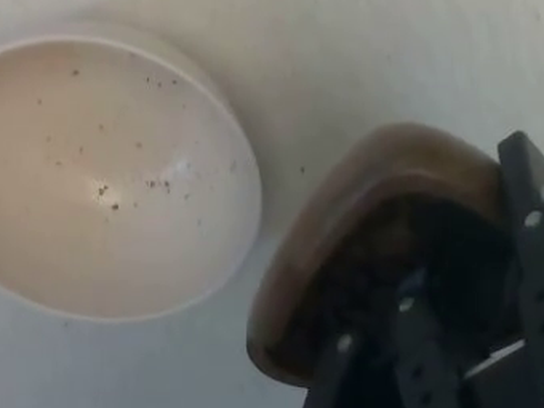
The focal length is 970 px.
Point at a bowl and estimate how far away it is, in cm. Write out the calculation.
Position in the image: (88, 173)
Edge pixels: (20, 37), (159, 315)
Size in the image = sqrt((159 - 20)^2 + (315 - 37)^2) = 311 px
Real size: about 11.8 cm
Depth = focal length * real size / size in the image = 970 * 11.8 / 311 = 36.8 cm
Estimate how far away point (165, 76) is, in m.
0.377
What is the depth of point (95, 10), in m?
0.364
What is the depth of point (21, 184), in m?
0.389
